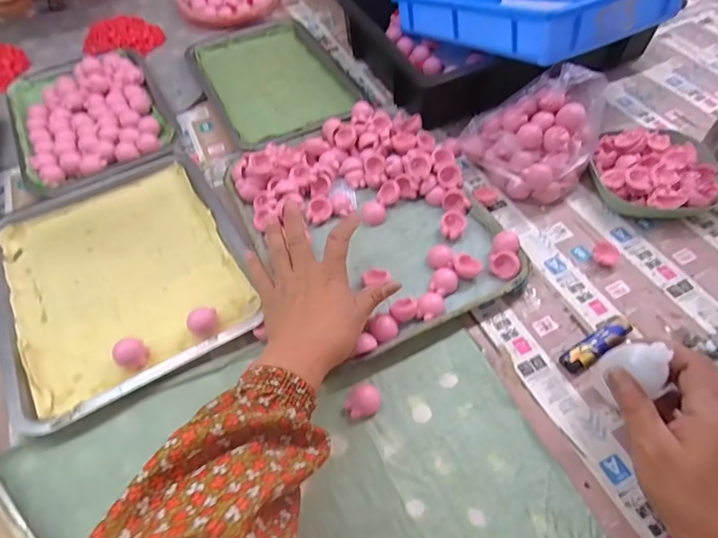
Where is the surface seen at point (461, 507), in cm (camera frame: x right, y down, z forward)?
(8.5, 19.7, 37.7)

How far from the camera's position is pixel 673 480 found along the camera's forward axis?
0.329 meters

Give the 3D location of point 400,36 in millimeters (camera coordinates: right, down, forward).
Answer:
(69, -384, 756)

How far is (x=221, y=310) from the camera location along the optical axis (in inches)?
19.77

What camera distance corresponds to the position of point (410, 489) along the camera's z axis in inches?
15.13

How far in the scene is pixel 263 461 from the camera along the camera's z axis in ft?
0.917

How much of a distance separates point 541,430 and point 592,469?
48 millimetres

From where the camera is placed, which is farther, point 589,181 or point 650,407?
point 589,181

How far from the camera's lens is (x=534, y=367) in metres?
0.444

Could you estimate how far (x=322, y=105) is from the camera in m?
0.699

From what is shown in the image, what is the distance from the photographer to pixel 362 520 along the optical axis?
14.69 inches

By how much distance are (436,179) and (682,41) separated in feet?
1.751

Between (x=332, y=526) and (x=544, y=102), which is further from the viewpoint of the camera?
(x=544, y=102)

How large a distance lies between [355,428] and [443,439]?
7.9 cm

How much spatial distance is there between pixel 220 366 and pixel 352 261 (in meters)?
0.182

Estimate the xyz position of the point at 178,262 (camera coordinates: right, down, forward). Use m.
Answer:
(-0.214, -0.008, 0.542)

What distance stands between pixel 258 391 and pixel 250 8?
778 millimetres

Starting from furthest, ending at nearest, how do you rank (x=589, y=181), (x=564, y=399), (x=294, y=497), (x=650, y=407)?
(x=589, y=181)
(x=564, y=399)
(x=650, y=407)
(x=294, y=497)

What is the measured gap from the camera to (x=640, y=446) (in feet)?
1.125

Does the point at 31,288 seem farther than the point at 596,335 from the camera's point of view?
Yes

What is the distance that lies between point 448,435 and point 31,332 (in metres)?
0.438

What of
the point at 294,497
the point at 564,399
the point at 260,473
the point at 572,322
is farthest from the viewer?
the point at 572,322

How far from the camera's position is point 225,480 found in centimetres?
26.3
